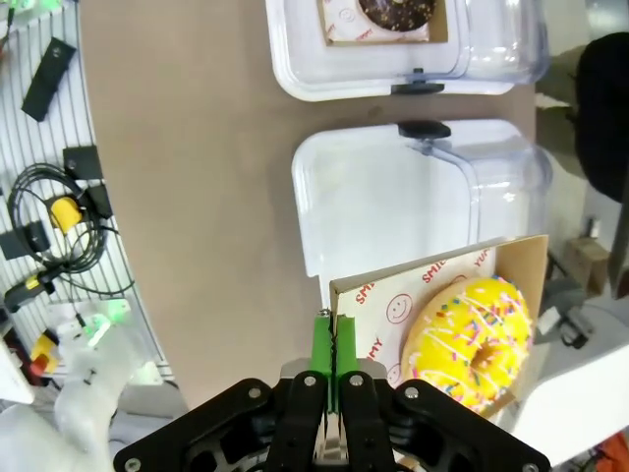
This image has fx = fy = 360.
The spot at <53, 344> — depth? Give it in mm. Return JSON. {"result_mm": 648}
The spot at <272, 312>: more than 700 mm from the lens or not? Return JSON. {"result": false}
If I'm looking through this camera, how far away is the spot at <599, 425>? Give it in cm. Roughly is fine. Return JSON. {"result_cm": 83}
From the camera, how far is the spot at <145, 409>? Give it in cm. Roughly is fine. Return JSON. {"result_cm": 186}
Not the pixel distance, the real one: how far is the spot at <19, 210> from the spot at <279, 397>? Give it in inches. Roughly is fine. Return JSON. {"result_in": 30}
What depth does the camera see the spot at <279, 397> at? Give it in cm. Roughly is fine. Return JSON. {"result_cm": 10}
